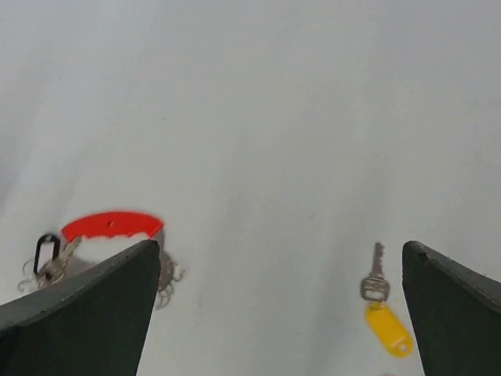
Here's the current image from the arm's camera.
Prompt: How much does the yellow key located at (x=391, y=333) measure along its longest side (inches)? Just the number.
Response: 2.0

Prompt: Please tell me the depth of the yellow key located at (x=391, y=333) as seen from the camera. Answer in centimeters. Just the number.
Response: 34.2

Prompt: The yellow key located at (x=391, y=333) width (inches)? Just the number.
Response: 0.8

